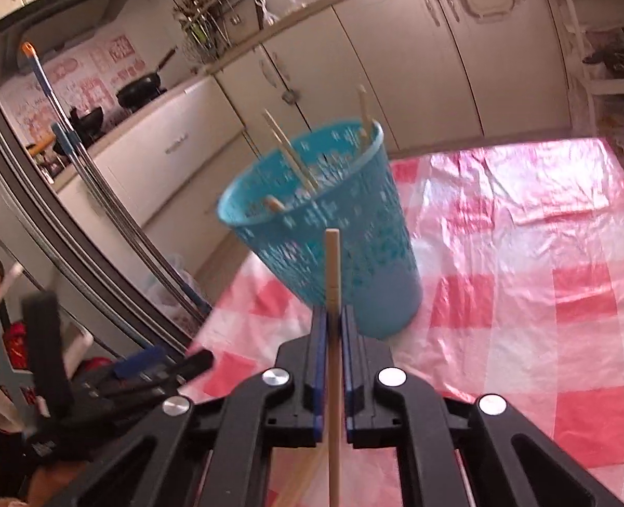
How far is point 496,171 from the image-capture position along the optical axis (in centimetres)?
34.0

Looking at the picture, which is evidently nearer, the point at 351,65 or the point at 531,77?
the point at 531,77

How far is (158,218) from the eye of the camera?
1.19 meters

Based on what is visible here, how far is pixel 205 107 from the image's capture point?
4.329 feet

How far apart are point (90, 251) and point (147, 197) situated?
29.23 inches

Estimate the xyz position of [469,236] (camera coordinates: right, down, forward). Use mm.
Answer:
(159, -16, 296)

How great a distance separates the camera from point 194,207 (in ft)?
4.37

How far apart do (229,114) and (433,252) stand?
1424mm

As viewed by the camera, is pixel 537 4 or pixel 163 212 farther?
pixel 163 212

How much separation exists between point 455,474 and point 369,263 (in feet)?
0.55

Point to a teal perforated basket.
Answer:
[338, 222]

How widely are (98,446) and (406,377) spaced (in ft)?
0.61

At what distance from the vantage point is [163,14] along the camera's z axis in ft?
4.97

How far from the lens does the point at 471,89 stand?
910mm

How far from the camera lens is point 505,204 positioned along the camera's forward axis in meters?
0.30

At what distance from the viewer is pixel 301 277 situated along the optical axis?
0.22 metres

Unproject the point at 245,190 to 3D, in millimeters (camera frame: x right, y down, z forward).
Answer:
(-56, -52, 261)

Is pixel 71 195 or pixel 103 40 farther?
pixel 103 40
